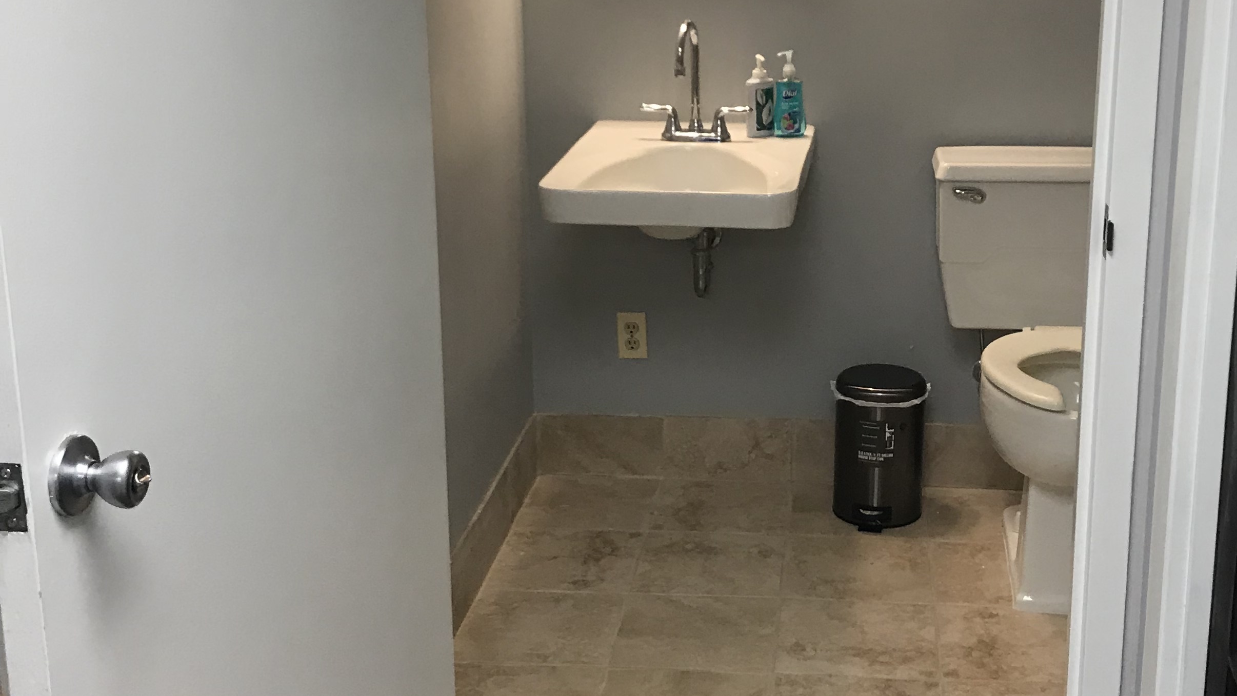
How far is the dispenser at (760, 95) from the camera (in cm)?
362.9
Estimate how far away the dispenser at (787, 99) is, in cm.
362.5
